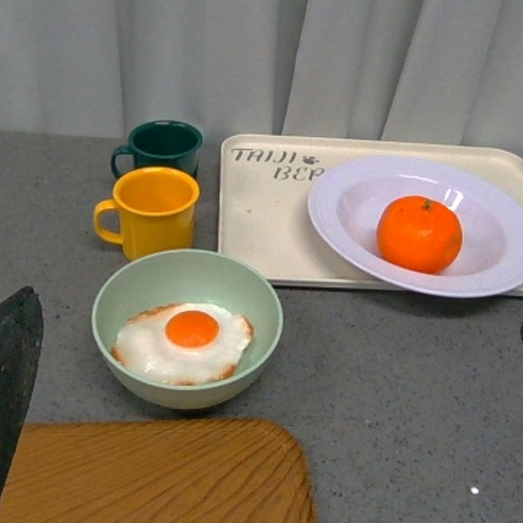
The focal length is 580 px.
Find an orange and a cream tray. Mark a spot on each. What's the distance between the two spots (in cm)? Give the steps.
Orange: pixel (419, 231), depth ~ 51.0 cm
Cream tray: pixel (269, 172), depth ~ 67.9 cm
Difference across the image ~ 13.5 cm
Depth difference = 67.9 - 51.0 = 16.9 cm
Total distance = sqrt(difference across the image**2 + depth difference**2) = sqrt(13.5**2 + 16.9**2) = 21.6 cm
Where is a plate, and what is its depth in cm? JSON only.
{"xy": [500, 256], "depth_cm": 54.9}
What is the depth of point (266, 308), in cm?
43.0
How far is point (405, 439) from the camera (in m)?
0.393
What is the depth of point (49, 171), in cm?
66.7
